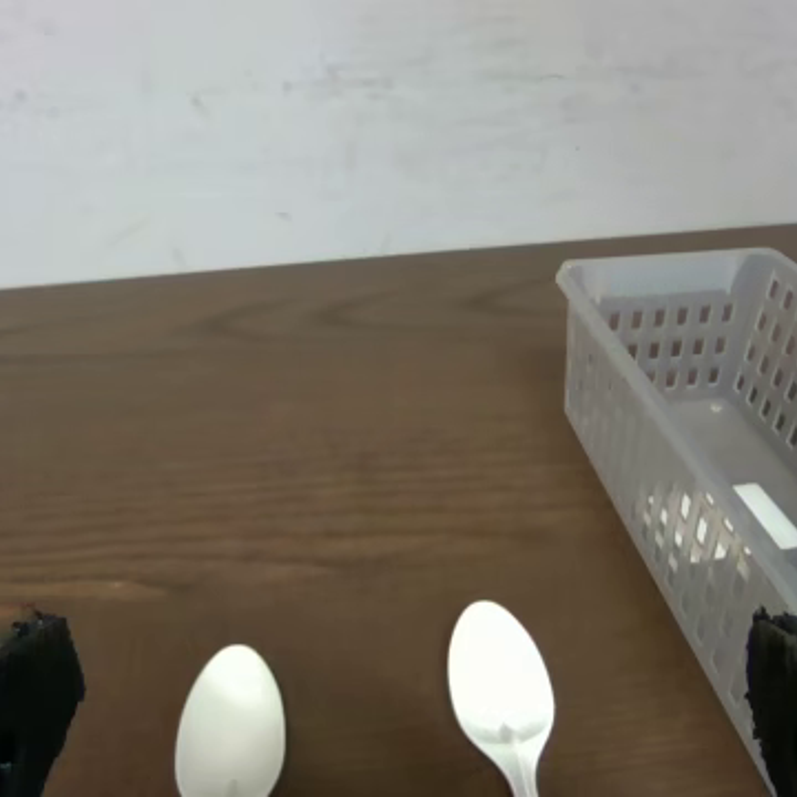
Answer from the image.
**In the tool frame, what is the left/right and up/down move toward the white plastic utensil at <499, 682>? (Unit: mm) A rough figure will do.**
right: 36 mm, then down: 137 mm

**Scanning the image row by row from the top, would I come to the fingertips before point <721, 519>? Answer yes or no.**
no

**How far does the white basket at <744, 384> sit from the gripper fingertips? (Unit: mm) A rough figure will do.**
376 mm

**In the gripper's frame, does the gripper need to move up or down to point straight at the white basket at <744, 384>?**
down

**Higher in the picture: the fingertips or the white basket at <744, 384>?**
the white basket at <744, 384>

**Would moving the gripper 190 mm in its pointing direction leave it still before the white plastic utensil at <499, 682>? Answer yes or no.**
no

